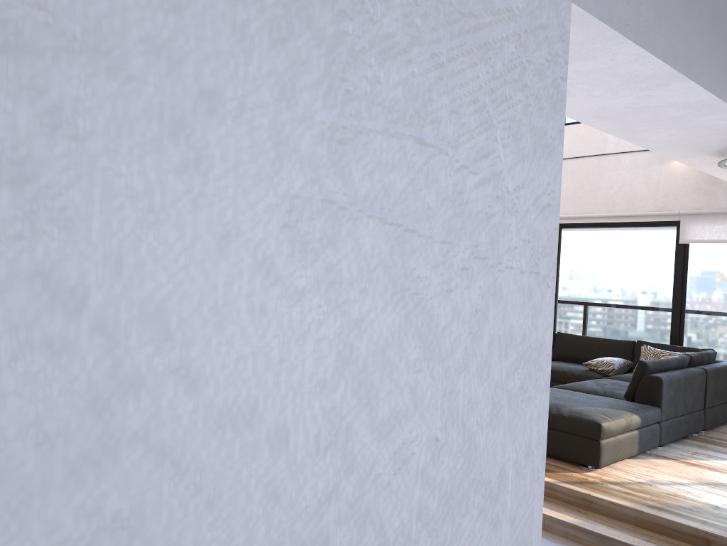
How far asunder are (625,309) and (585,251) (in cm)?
88

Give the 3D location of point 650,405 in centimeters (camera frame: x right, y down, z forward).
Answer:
(230, 98, 505)

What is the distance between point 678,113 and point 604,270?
5284 millimetres

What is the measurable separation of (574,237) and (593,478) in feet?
14.6

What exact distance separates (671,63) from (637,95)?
0.35m

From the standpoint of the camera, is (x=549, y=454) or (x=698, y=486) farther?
(x=549, y=454)

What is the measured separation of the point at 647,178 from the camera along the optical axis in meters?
7.30

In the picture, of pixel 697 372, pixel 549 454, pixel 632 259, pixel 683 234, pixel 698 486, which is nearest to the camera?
pixel 698 486

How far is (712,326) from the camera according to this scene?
22.4ft

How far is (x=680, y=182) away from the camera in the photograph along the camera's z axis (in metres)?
7.04

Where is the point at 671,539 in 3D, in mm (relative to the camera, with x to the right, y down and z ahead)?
(1713, 1423, 3496)

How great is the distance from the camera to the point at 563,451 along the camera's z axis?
14.8 feet

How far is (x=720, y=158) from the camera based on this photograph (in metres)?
3.62

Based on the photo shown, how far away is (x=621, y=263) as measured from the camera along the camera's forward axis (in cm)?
759

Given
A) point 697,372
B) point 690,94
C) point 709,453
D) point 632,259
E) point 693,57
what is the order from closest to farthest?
point 693,57, point 690,94, point 709,453, point 697,372, point 632,259

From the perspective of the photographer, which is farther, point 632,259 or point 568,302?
point 568,302

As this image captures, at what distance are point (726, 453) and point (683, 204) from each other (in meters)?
3.06

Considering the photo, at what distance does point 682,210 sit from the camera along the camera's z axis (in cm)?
701

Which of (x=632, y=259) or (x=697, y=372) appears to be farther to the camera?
(x=632, y=259)

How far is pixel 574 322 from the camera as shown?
8018mm

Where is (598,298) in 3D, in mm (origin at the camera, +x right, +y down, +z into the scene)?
(2910, 201, 7783)

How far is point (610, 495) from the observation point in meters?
3.86

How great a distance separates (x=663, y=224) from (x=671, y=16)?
18.4 feet
